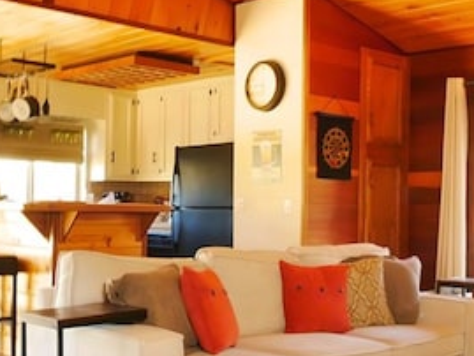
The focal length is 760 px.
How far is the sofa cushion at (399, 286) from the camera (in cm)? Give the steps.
Opposite edges: (401, 258), (401, 324)
Real size: about 38.1 cm
Size in the image = 324 - 258 = 66 px
Depth = focal length * real size / size in the image = 760 * 38.1 / 66 = 438.7 cm
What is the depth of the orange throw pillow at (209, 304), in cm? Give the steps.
Opposite edges: (190, 265), (225, 350)
Real size: about 41.1 cm
Size in the image = sqrt((225 - 190)^2 + (350 - 265)^2) = 92 px
Depth = focal length * real size / size in the image = 760 * 41.1 / 92 = 339.5 cm
